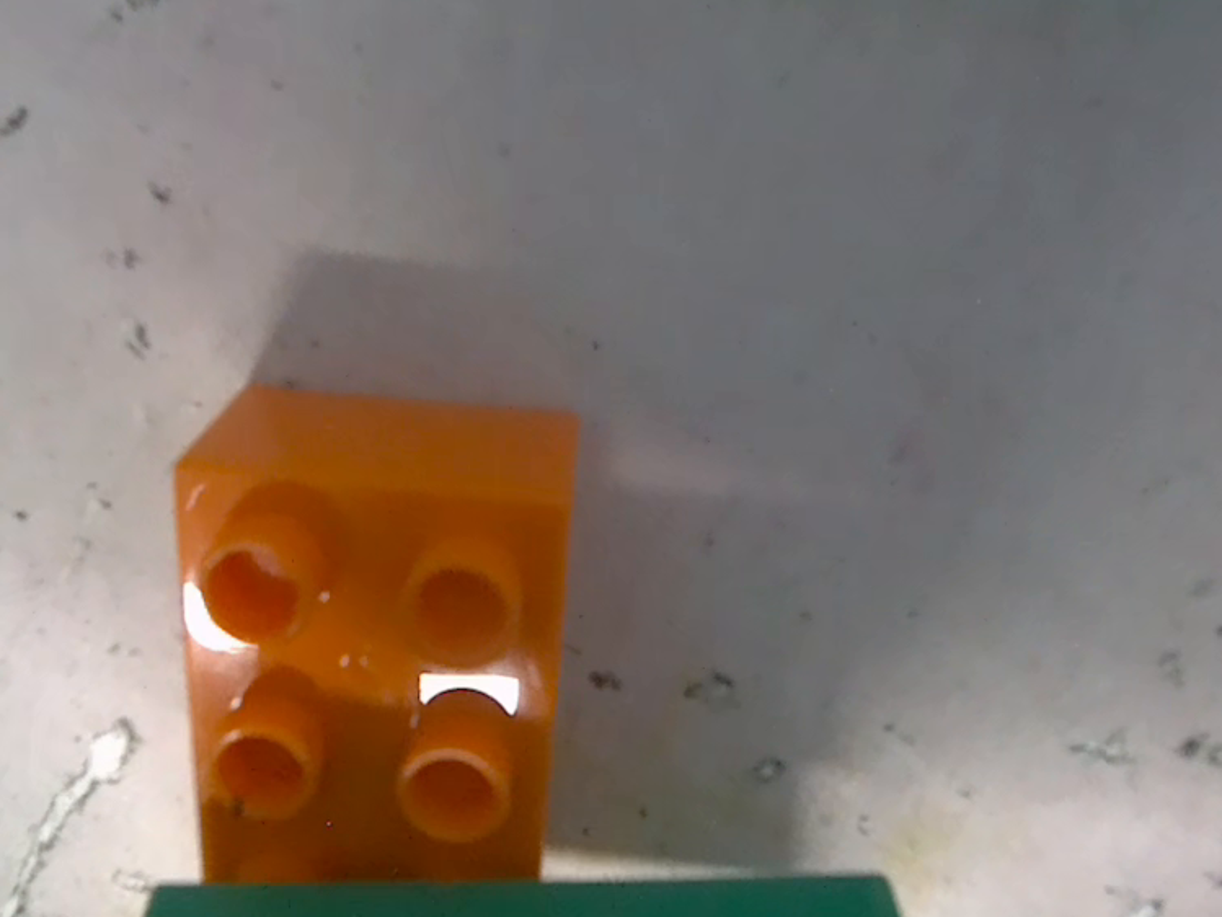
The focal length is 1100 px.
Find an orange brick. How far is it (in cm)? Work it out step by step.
Position in the image: (366, 519)
Opposite edges: (186, 630), (560, 654)
Size in the image = sqrt((560 - 186)^2 + (654 - 630)^2) = 375 px
Real size ≈ 3.0 cm
Distance from the camera = focal length * real size / size in the image = 1100 * 3.0 / 375 = 8.8 cm
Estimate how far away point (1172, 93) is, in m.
0.090
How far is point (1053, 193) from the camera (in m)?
0.094
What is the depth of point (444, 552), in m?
0.083
